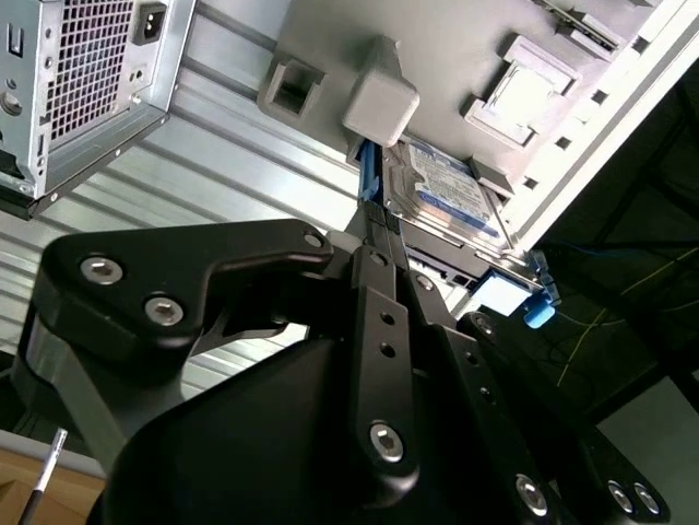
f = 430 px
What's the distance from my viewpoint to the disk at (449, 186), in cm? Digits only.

28.4

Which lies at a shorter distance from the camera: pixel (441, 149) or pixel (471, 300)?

pixel (441, 149)

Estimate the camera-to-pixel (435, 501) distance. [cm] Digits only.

6.7

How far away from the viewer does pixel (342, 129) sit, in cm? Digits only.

34.4

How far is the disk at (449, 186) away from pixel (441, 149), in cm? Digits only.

7.6

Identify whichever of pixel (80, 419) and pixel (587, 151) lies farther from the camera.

pixel (587, 151)

